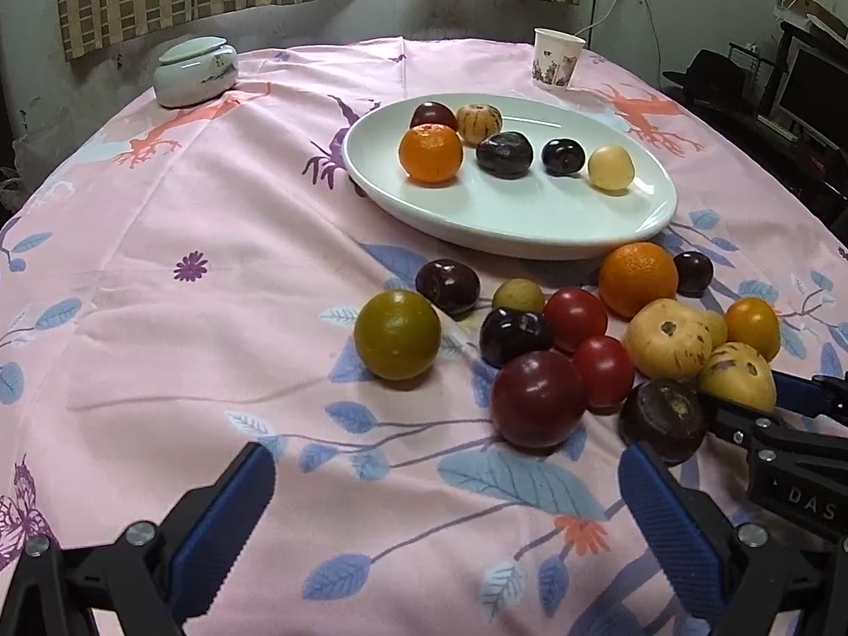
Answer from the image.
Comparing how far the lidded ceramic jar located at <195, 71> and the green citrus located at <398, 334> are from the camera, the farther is the lidded ceramic jar.
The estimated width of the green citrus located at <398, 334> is four centimetres.
